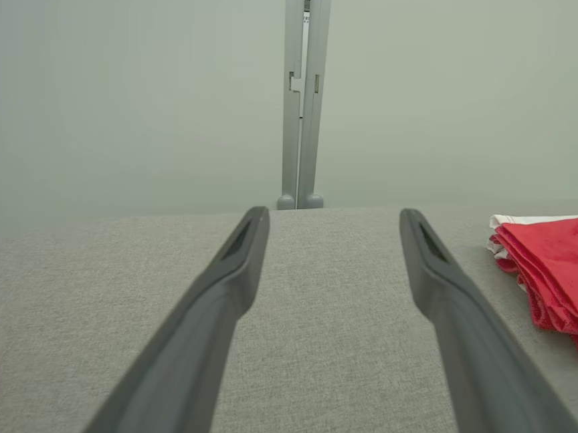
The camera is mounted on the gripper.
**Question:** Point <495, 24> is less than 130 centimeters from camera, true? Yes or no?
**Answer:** yes

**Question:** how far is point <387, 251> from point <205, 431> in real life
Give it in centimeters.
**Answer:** I'd say 30.3 centimeters.

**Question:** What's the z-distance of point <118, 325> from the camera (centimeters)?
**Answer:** 25.9 centimeters.

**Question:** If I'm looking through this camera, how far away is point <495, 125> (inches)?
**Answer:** Maybe 28.2 inches.

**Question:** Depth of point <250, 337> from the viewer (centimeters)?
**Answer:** Depth: 24.8 centimeters.

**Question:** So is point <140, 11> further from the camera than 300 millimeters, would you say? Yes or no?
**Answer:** yes

